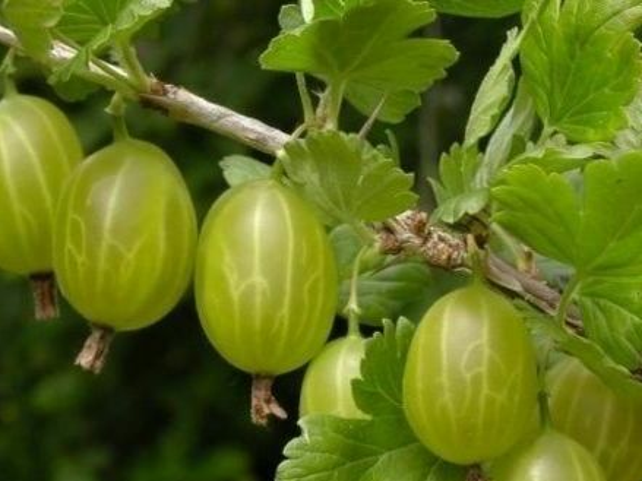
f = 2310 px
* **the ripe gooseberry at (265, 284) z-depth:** 0.276 m
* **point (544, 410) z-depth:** 0.278 m
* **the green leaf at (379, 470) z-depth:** 0.286 m
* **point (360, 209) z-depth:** 0.279 m
